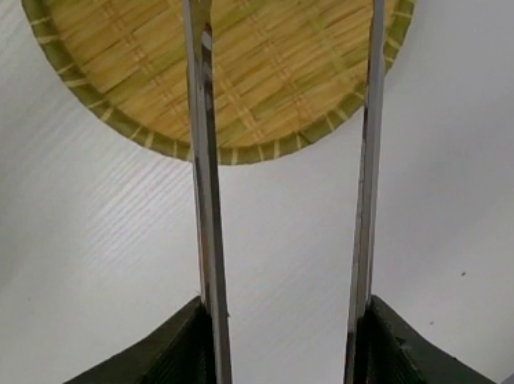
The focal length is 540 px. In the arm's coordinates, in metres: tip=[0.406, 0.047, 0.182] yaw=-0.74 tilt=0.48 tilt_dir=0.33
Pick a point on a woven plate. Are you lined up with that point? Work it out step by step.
Woven plate: at (134, 21)
Where the gripper would land: (218, 151)
Gap right in the picture: about -0.034 m
Gap up in the picture: about 0.062 m
Picture right, in the arm's axes = (cos(yaw), sin(yaw)) = (cos(-0.74), sin(-0.74)) = (0.738, -0.674)
Picture up, in the arm's axes = (-sin(yaw), cos(yaw)) = (0.674, 0.738)
Move = gap right * picture right + gap up * picture up = -0.034 * (0.738, -0.674) + 0.062 * (0.674, 0.738) = (0.017, 0.069) m
Goal = tip + move = (0.406, 0.047) + (0.017, 0.069) = (0.423, 0.116) m
Length of the move = sqrt(0.017^2 + 0.069^2) = 0.071 m
Lined up (within 0.02 m)? 0.071 >= 0.02, so no
